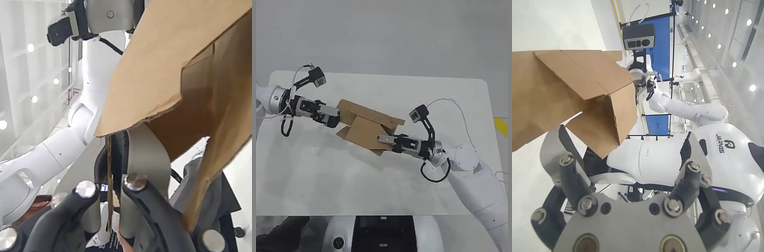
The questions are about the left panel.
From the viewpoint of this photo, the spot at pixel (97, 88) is 17.8in away.
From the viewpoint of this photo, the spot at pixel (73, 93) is 256.5in away.
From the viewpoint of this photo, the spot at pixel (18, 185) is 18.7in away.
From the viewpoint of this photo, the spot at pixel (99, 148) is 4.2in away.
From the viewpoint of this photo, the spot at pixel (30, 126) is 205.8in away.
